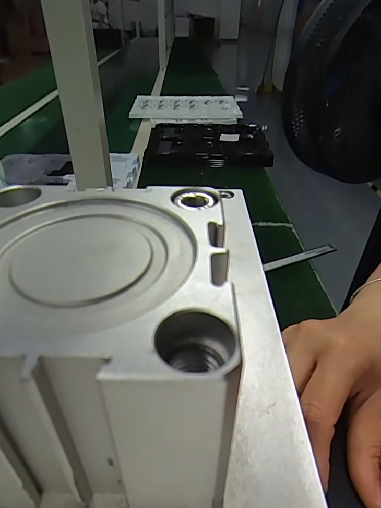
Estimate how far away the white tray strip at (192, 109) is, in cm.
129.1
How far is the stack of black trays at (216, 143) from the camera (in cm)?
100.1
